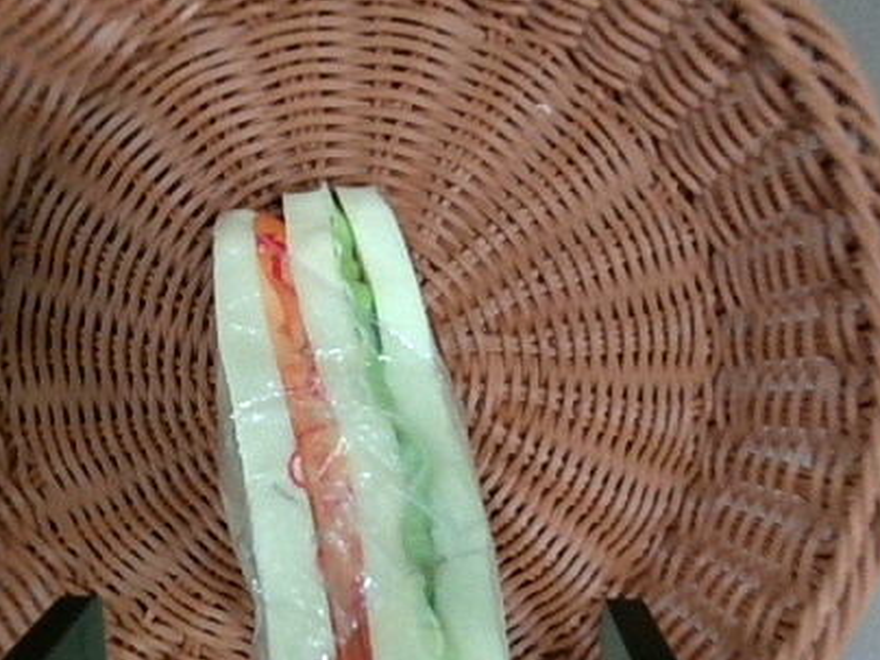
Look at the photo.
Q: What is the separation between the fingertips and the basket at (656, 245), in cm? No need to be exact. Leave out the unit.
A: 14
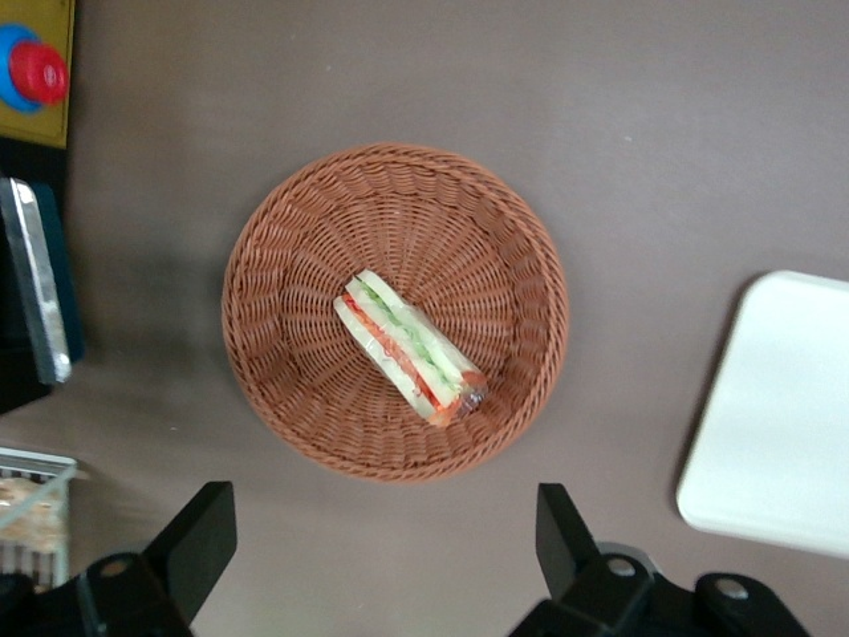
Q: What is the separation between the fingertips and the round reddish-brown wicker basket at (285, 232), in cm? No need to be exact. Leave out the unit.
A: 33
